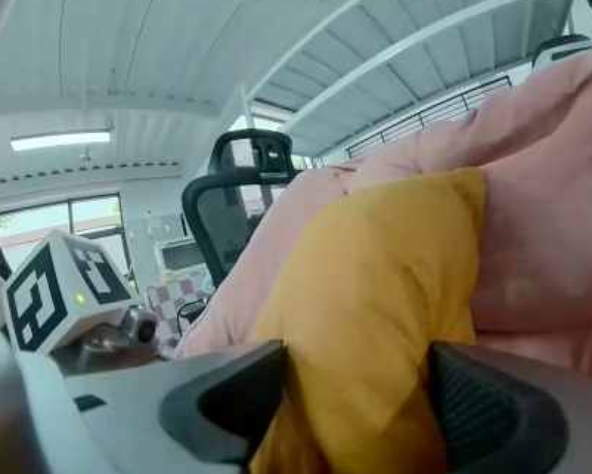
Euclidean the surface at <389, 276>–the surface at <414, 149> (centimeters): 16.4
more distant of the surface at <414, 149> / the surface at <389, 276>: surface at <414, 149>
estimated depth of the surface at <332, 352> (centimeters): 8.1
true distance the surface at <332, 352> to the surface at <490, 129> (centimeters): 18.9
the surface at <408, 99> z distance from camera (centimeters): 114.0
measured depth of the surface at <242, 191> (centimeters): 68.7
the surface at <490, 129>/the surface at <544, 269> farther from lens: surface at <490, 129>
the surface at <242, 191> to the surface at <408, 99> dist (centimeters): 119.6
